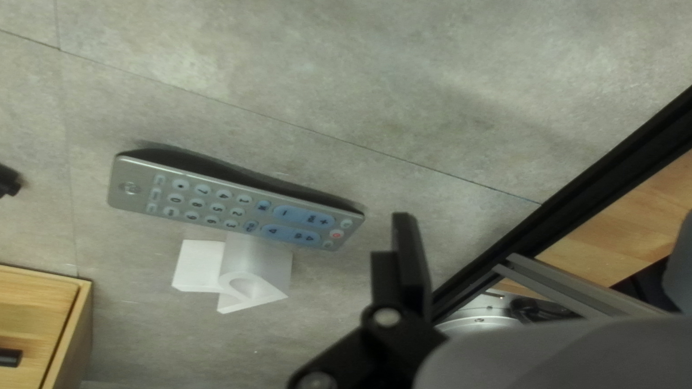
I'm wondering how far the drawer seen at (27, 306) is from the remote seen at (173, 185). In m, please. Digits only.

0.211

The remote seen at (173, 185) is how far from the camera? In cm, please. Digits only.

26.5

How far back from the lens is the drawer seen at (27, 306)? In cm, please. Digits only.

36.9

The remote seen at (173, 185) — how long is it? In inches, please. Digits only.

5.9

